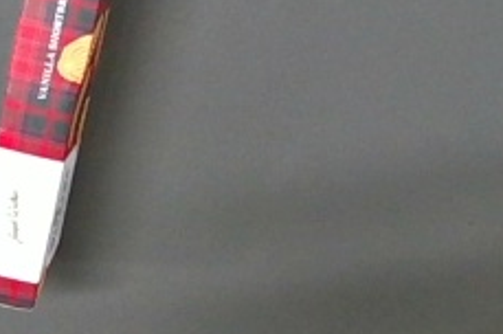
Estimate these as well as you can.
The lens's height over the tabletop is 22.2 inches.
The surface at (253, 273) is 0.0 inches above the tabletop.
